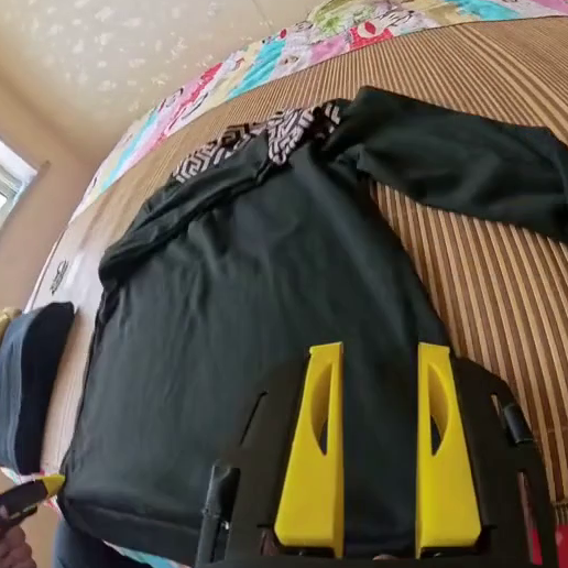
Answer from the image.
How far off is the spot at pixel (360, 187) from the spot at pixel (367, 282), in cm? Answer in JSON.
=> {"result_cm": 10.3}
So how much further back is the spot at pixel (360, 187) than the spot at pixel (367, 282), then, in cm? Answer in JSON.
=> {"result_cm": 5.7}
Quick check: how far is the spot at pixel (262, 519) from the spot at pixel (175, 487), in cm? Answer in JSON.
=> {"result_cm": 20.1}
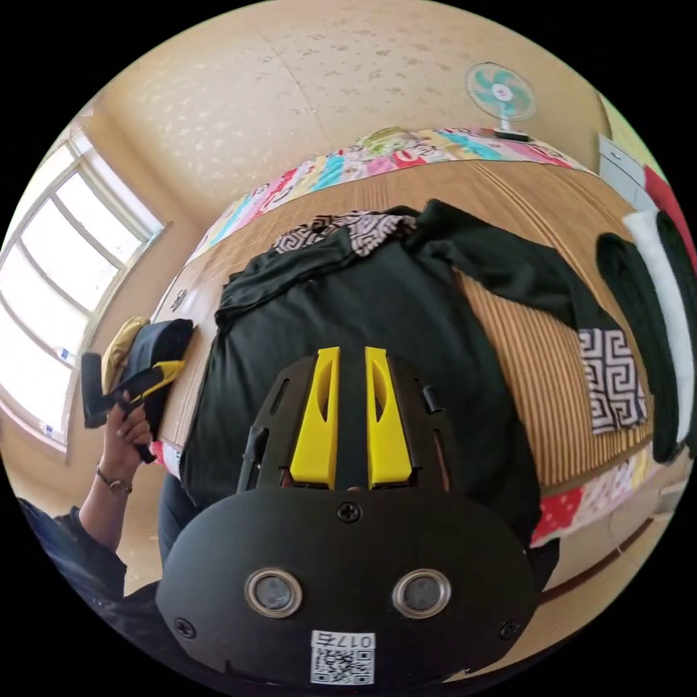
How far off is the spot at pixel (229, 229) from the spot at pixel (356, 227), in cm? Answer in JSON.
=> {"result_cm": 88.2}
So how much further back is the spot at pixel (491, 279) than the spot at pixel (441, 496), then, in cm? Answer in JSON.
=> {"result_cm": 16.1}
Quick check: how far is the spot at pixel (181, 245) from the spot at pixel (233, 484), in cm? Answer in JSON.
=> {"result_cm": 189.2}
